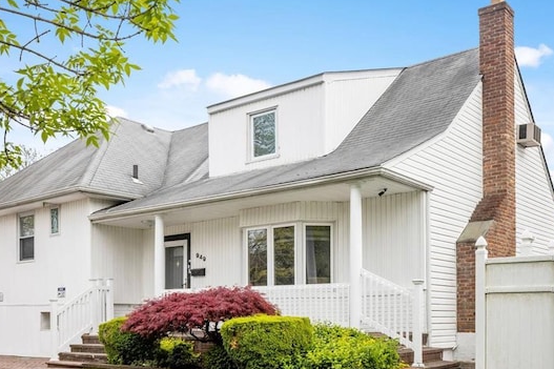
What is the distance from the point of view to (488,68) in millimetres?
15104

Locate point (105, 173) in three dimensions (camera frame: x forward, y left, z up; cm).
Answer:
(1792, 428, 26)

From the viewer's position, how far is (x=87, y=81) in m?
7.67

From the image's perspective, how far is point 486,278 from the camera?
980cm

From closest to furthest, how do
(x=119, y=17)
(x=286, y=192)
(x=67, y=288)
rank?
(x=119, y=17) < (x=286, y=192) < (x=67, y=288)

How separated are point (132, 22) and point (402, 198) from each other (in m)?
7.71

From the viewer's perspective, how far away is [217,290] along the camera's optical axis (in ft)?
39.4

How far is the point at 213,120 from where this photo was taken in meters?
17.5

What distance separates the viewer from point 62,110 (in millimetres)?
7565

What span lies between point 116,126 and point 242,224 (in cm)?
648

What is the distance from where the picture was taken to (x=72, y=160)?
64.7 feet

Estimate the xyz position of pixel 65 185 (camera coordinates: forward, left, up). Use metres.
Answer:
(17.24, 5.08, -0.03)

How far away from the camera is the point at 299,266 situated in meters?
14.2

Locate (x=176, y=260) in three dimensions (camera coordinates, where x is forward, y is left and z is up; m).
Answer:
(17.60, 2.48, -1.86)

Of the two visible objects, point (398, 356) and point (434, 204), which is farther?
point (434, 204)

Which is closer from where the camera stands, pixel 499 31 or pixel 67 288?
pixel 499 31

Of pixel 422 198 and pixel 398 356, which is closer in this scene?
pixel 398 356

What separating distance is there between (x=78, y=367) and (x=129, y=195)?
5.28m

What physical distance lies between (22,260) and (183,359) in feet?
28.5

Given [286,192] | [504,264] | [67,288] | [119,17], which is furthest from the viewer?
[67,288]

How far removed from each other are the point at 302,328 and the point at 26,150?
35.0 metres

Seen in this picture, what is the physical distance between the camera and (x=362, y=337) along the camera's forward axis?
36.2 ft

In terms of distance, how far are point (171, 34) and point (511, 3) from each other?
34.2ft
